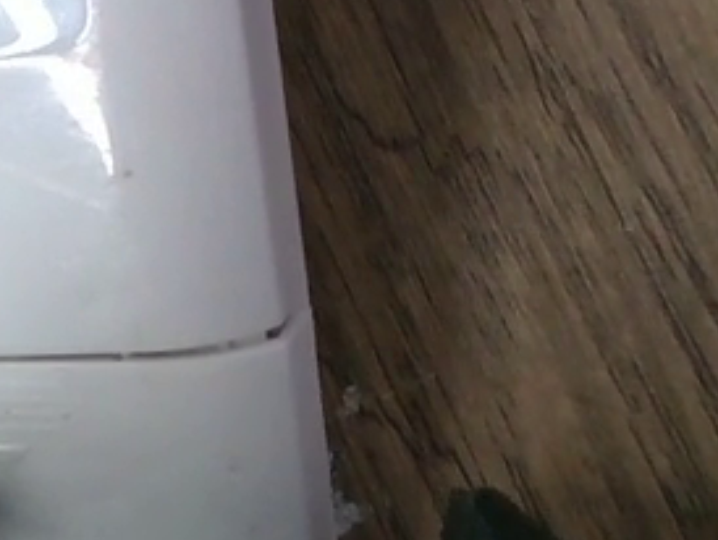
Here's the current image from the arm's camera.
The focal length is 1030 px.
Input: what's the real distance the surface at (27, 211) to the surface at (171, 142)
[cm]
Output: 1.4
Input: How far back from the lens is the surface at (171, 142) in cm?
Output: 8.1
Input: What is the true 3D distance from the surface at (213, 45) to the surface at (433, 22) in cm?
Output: 3.8
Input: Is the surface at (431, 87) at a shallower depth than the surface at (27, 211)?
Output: No
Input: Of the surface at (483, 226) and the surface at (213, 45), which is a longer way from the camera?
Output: surface at (483, 226)
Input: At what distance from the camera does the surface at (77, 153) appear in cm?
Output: 8.0
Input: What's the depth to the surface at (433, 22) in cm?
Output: 11.2
